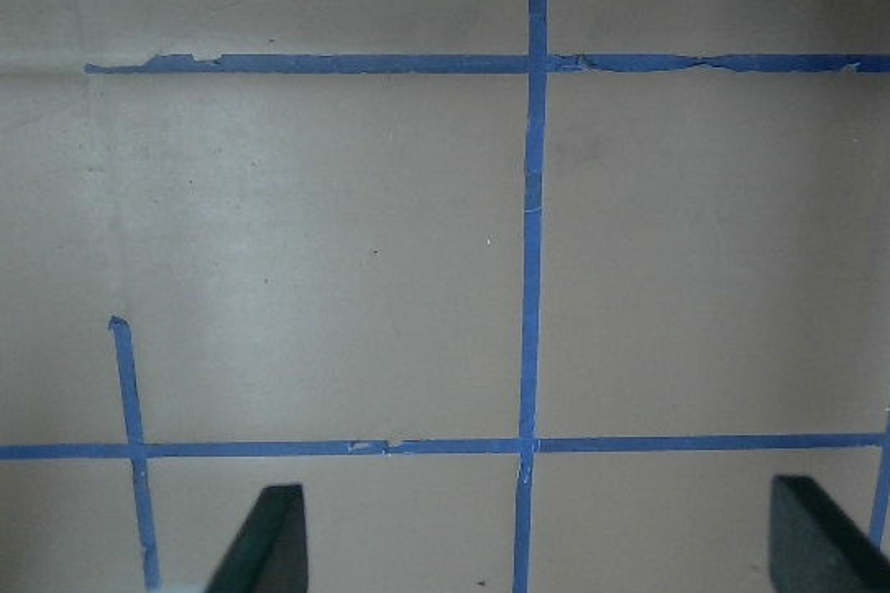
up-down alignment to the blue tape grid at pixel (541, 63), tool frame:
Up by 11.5 cm
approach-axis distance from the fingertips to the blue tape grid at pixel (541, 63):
28.1 cm
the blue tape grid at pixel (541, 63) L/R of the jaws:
Right
